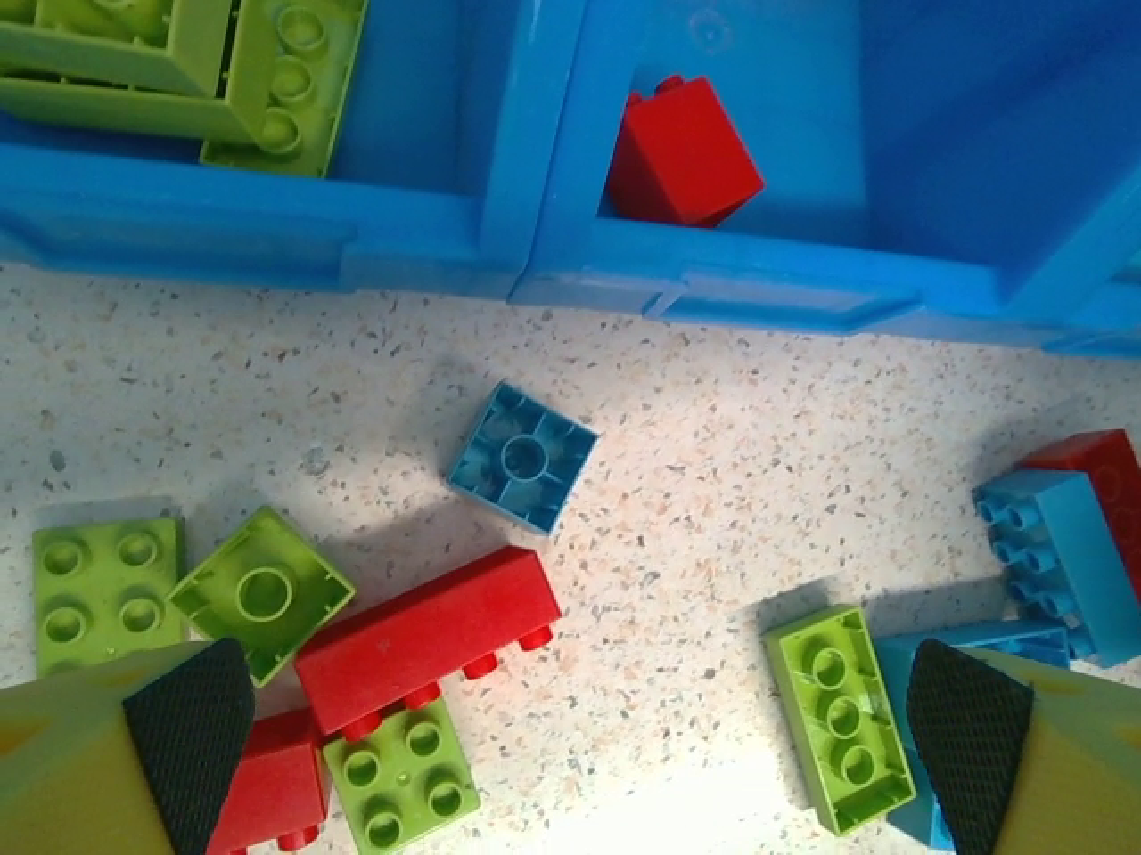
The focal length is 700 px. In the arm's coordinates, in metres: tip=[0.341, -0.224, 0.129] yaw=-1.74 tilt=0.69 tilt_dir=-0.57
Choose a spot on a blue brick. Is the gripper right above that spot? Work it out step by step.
Blue brick: pixel (525, 455)
Spot straight below the gripper: (477, 614)
Error right in the picture ≈ 0.014 m
Error up in the picture ≈ 0.042 m
Picture right, in the arm's axes = (cos(yaw), sin(yaw)) = (cos(-1.74), sin(-1.74)) = (-0.168, -0.986)
Picture up, in the arm's axes = (-sin(yaw), cos(yaw)) = (0.986, -0.168)
Move = error right × picture right + error up × picture up = 0.014 × (-0.168, -0.986) + 0.042 × (0.986, -0.168) = (0.039, -0.021) m
New position = tip + move = (0.341, -0.224) + (0.039, -0.021) = (0.380, -0.245) m
Distance to move = √(0.039² + (-0.021)²) = 0.044 m
Lined up (within 0.02 m)? 0.044 ≥ 0.02, so no
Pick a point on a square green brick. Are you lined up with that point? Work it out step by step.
Square green brick: pixel (104, 578)
Spot straight below the gripper: (477, 614)
Error right in the picture ≈ -0.090 m
Error up in the picture ≈ 0.008 m
Picture right, in the arm's axes = (cos(yaw), sin(yaw)) = (cos(-1.74), sin(-1.74)) = (-0.168, -0.986)
Picture up, in the arm's axes = (-sin(yaw), cos(yaw)) = (0.986, -0.168)
Move = error right × picture right + error up × picture up = -0.090 × (-0.168, -0.986) + 0.008 × (0.986, -0.168) = (0.023, 0.087) m
New position = tip + move = (0.341, -0.224) + (0.023, 0.087) = (0.364, -0.137) m
Distance to move = √(0.023² + 0.087²) = 0.090 m
Lined up (within 0.02 m)? 0.090 ≥ 0.02, so no
